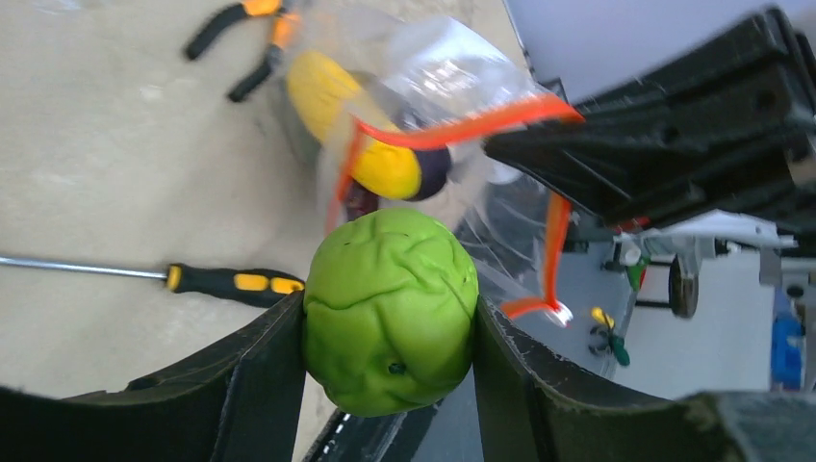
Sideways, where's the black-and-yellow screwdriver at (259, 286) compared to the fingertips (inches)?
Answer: Left by 4.2 inches.
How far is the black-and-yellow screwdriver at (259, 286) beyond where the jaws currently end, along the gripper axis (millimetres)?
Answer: 94 millimetres.
